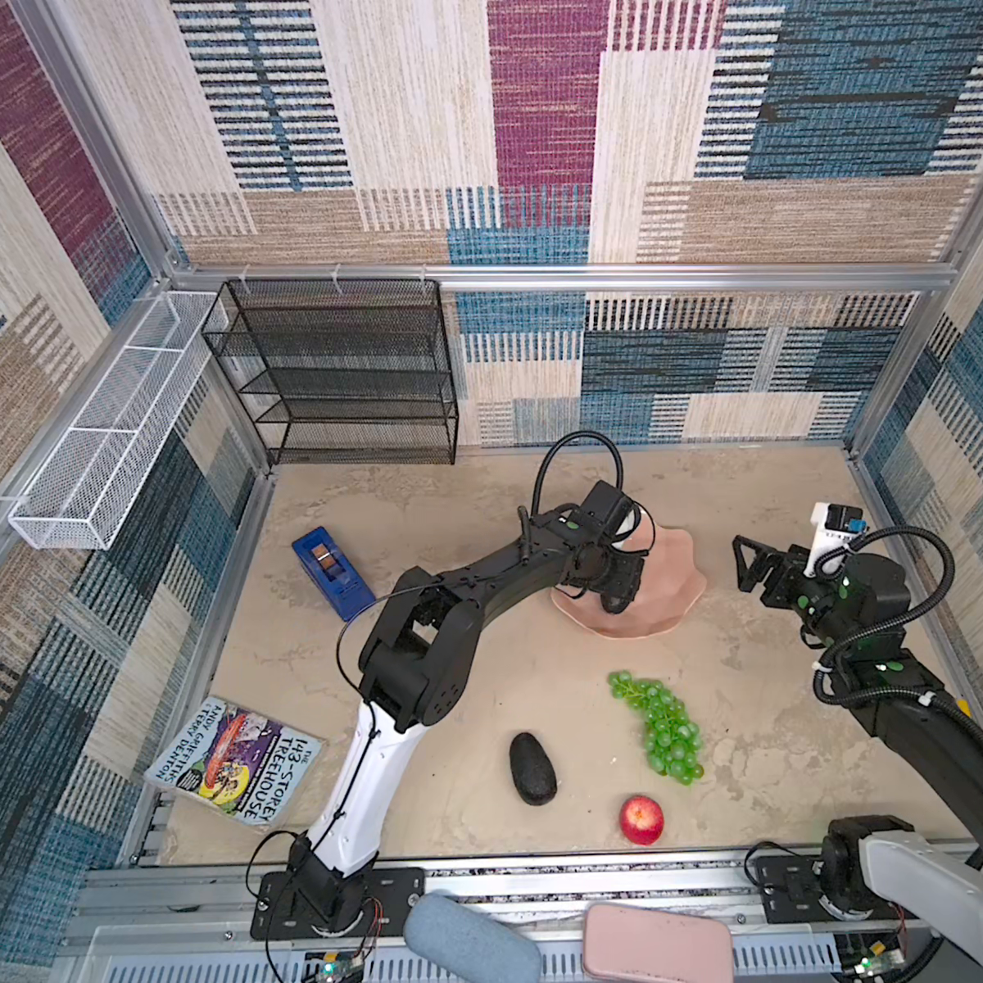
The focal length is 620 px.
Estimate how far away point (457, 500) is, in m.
1.151
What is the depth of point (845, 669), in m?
0.639
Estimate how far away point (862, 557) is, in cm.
66.4
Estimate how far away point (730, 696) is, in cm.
91.6
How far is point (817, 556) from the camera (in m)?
0.735
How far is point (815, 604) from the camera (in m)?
0.720
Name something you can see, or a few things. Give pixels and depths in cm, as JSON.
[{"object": "red apple", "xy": [641, 817], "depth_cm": 76.5}, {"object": "green grape bunch", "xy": [674, 744], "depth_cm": 83.3}, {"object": "dark avocado", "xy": [533, 775], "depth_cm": 79.7}, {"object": "blue tape dispenser", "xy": [318, 553], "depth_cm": 99.3}]
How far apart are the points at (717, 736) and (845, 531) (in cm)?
35.1
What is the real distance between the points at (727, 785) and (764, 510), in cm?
50.2
